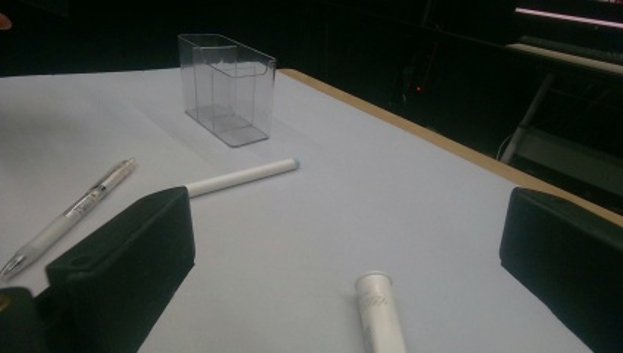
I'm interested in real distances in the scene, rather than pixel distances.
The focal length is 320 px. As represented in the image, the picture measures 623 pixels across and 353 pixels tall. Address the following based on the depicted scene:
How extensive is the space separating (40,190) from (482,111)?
1.988 m

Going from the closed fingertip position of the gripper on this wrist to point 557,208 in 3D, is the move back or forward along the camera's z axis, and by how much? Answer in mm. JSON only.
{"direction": "back", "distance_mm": 34}

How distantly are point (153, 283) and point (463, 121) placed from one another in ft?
6.992

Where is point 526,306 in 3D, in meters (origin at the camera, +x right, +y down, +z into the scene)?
(0.166, 0.099, 0.242)

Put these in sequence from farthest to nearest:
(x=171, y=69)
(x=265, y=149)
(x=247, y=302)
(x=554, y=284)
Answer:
(x=171, y=69) > (x=265, y=149) > (x=247, y=302) > (x=554, y=284)

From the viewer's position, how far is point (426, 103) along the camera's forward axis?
2.192 meters

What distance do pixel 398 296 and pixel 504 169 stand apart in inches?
13.97

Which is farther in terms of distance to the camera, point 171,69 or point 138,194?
point 171,69

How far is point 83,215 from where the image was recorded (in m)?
0.252

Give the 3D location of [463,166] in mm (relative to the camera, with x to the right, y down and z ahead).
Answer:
(208, -14, 432)

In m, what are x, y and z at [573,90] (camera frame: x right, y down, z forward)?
(1.224, -0.405, 1.471)

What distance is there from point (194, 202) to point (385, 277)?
17.8 centimetres

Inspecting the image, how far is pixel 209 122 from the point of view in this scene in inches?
15.81

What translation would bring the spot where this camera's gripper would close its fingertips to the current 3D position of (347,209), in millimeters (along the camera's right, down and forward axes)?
(27, 23, 202)

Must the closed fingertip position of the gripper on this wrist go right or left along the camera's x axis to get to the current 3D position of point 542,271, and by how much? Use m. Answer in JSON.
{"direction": "right", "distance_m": 0.049}

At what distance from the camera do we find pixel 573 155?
146.3 cm

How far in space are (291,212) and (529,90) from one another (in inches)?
68.26

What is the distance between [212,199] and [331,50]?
148.0 cm

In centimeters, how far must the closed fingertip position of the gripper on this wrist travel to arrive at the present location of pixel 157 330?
14.9

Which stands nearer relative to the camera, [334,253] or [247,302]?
[247,302]

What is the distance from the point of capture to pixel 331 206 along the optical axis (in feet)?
1.035

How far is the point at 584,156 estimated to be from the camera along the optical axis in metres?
1.440

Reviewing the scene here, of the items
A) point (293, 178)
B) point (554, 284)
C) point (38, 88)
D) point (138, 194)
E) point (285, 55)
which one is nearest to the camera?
point (554, 284)

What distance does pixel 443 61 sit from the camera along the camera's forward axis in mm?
2015

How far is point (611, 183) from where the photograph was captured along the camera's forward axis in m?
1.401

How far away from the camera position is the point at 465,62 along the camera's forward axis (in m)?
1.882

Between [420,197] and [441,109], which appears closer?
[420,197]
